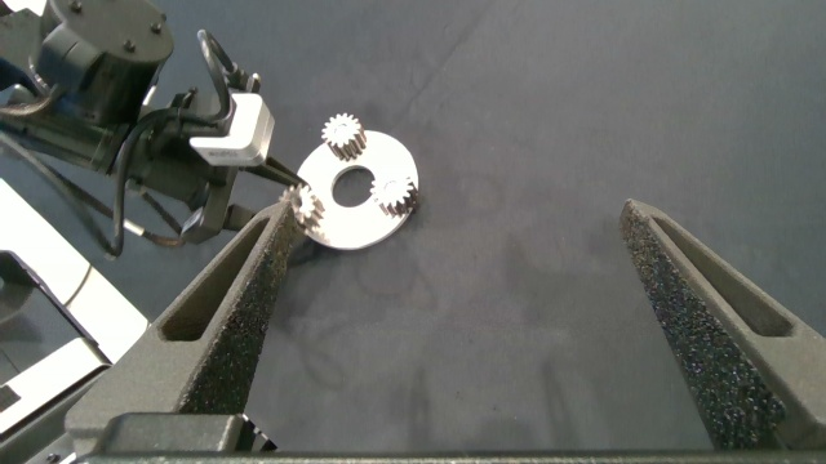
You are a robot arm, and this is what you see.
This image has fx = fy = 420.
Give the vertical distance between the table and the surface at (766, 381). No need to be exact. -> 30 cm.
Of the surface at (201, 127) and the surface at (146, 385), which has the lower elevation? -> The surface at (201, 127).
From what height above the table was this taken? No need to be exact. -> 39 cm.
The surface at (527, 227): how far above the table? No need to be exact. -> 0 cm.
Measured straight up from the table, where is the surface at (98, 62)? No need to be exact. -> 24 cm.
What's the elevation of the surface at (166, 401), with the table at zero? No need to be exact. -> 32 cm.
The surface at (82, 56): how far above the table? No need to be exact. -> 25 cm.
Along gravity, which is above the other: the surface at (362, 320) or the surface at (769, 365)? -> The surface at (769, 365).
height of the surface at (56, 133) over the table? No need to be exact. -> 21 cm.
